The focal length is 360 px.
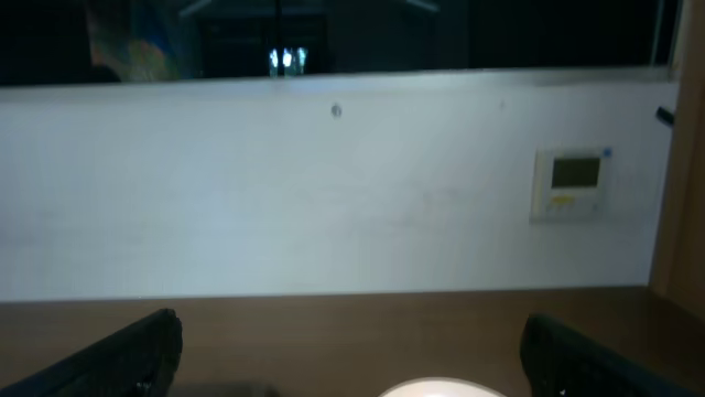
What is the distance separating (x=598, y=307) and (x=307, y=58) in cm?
65.1

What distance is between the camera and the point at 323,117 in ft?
1.986

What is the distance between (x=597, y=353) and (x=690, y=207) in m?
0.742

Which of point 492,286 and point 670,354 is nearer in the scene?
point 670,354

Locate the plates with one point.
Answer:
(434, 388)

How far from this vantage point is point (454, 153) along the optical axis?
24.28 inches

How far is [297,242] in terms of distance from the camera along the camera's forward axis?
2.134 ft

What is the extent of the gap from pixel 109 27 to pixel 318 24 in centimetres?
34.8

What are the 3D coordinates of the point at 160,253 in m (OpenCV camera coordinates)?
(-0.347, 0.103, 0.652)

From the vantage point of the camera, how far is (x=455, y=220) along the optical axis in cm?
64.0

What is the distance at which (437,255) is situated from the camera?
25.77 inches

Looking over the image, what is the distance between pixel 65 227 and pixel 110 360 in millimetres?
740

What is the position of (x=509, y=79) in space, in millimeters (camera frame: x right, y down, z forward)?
(267, -195, 592)

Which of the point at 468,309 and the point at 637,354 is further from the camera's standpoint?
the point at 468,309

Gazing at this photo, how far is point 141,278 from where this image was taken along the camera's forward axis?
66.2cm

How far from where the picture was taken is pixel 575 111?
60.0cm

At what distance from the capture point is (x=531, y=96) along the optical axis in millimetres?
596
